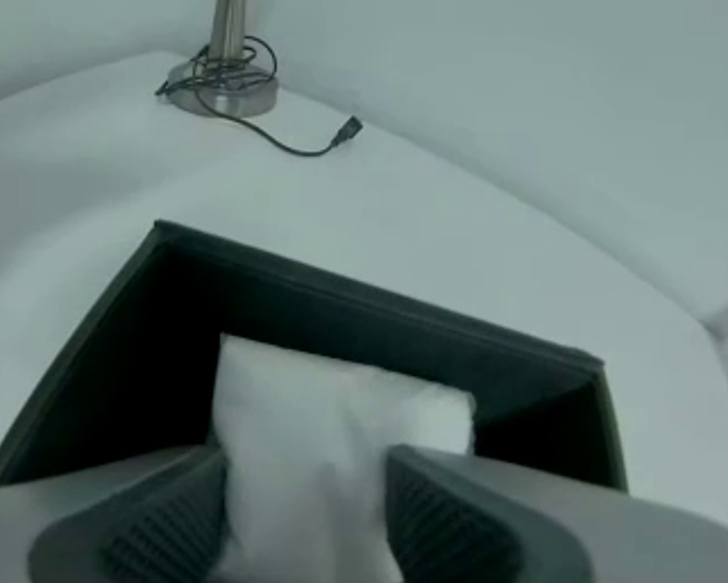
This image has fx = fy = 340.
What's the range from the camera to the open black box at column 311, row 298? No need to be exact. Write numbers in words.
twelve centimetres
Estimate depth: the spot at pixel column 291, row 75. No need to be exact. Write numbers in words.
forty-eight centimetres
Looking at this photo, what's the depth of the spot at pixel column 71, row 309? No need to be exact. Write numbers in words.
seventeen centimetres
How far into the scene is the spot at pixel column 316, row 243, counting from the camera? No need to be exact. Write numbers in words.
twenty-seven centimetres
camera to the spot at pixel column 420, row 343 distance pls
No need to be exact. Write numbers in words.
thirteen centimetres
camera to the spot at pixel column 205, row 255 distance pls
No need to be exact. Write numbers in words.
twelve centimetres
